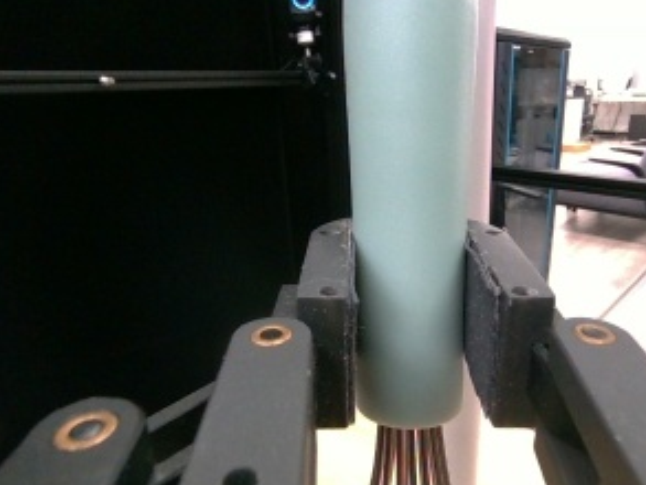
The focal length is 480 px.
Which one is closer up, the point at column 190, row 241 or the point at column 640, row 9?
point at column 190, row 241
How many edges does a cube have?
Twelve
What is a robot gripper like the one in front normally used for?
It is used to grasp, hold and move objects.
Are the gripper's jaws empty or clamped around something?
Clamped around something
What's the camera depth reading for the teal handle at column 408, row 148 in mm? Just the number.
83
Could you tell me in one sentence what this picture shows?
A dark robotic gripper holds a smooth, pale green cylinder with several thin metal wires coming out of its lower end, with a black backdrop on the left and a bright room on the right.
